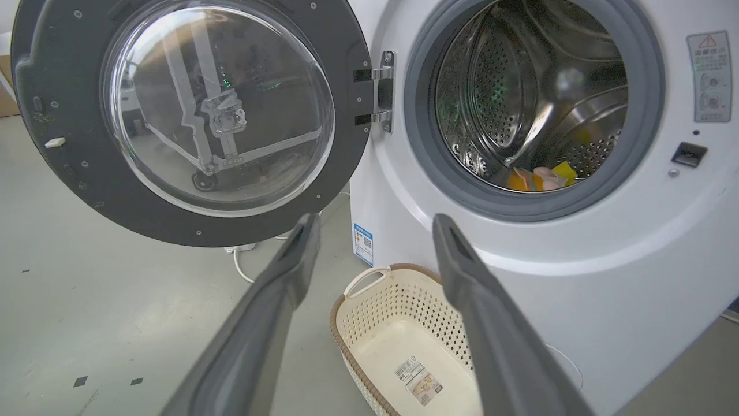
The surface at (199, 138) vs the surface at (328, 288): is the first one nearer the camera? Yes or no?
Yes.
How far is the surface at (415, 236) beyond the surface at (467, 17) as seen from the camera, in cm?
21.5 centimeters.
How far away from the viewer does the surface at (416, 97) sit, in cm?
48.7 centimeters.
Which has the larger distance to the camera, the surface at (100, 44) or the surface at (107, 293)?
The surface at (107, 293).
